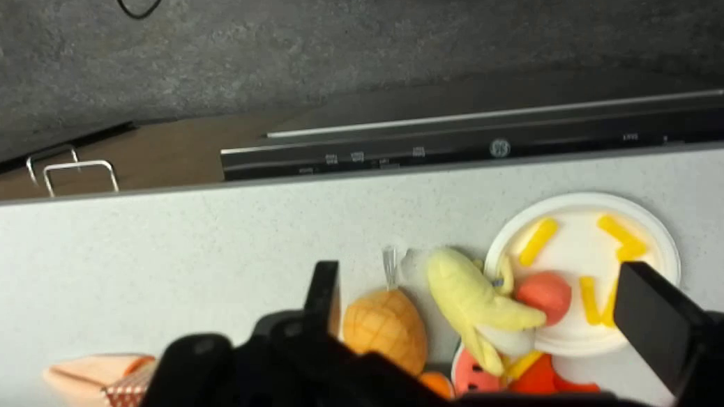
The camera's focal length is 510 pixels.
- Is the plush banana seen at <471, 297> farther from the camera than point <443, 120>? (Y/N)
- N
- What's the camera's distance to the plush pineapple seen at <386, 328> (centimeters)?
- 47.8 centimeters
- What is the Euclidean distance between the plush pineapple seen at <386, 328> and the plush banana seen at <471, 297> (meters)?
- 0.085 meters
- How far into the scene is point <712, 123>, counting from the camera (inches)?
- 18.8 inches
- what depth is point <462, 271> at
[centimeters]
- 47.2 centimeters
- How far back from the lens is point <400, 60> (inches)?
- 51.0 inches
